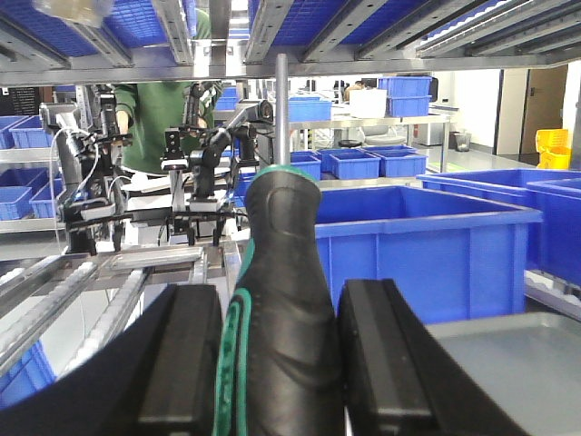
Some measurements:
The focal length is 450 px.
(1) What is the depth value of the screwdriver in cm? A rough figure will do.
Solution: About 11 centimeters.
